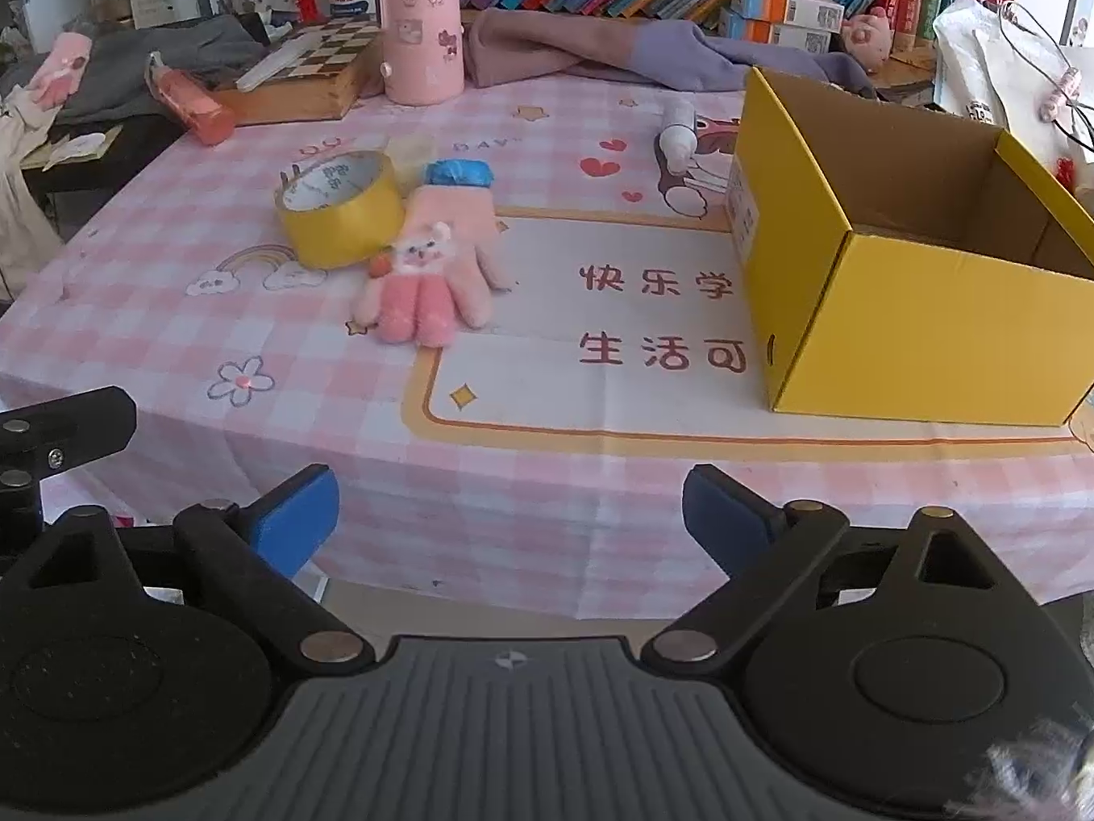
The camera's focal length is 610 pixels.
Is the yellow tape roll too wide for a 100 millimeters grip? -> No
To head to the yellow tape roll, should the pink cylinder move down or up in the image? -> Down
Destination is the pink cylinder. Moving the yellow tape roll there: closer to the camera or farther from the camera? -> Farther
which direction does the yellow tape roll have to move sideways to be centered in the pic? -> Right
